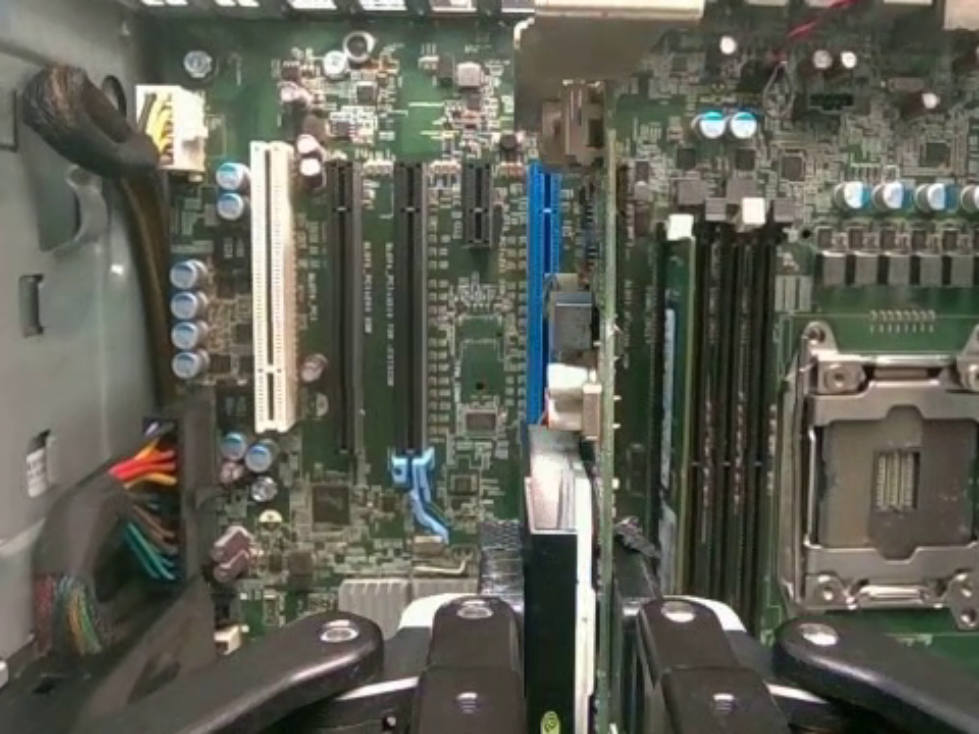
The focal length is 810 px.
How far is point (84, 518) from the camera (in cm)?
19.2
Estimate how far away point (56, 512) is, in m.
0.19
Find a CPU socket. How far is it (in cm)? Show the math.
Location: (896, 443)
Edges: (886, 606), (900, 356)
Size in pixels = sqrt((900 - 886)^2 + (606 - 356)^2) = 250 px
Real size ≈ 8.3 cm
Depth = focal length * real size / size in pixels = 810 * 8.3 / 250 = 26.9 cm
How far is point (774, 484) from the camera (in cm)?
25.7
